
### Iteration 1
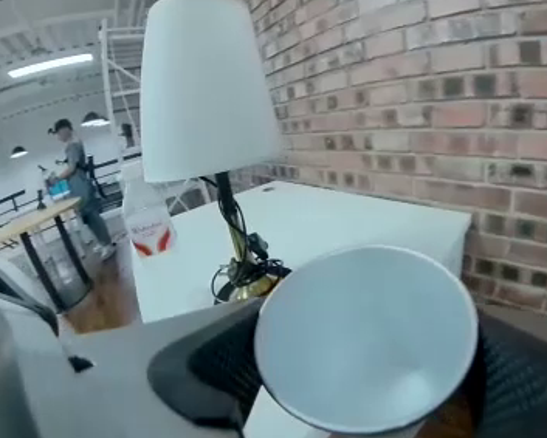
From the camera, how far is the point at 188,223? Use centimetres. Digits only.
76.6
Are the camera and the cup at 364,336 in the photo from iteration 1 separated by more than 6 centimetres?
Yes
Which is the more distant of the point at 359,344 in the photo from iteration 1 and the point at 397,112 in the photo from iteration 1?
point at 397,112 in the photo from iteration 1

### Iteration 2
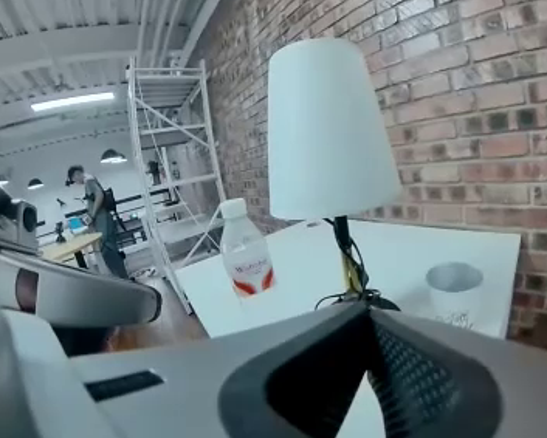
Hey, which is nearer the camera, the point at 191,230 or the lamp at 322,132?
lamp at 322,132
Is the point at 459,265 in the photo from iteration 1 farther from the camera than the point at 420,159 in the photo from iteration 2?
No
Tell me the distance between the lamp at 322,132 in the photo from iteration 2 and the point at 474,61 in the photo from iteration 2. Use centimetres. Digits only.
51.2
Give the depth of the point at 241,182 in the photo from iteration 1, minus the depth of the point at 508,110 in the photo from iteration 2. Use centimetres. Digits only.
115.4
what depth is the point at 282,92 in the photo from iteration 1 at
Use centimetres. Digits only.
81.0
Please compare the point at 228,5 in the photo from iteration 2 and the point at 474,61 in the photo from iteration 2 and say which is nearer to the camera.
point at 474,61 in the photo from iteration 2
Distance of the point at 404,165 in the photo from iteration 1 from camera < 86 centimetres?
Yes
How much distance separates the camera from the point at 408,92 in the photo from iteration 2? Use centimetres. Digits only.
50.9
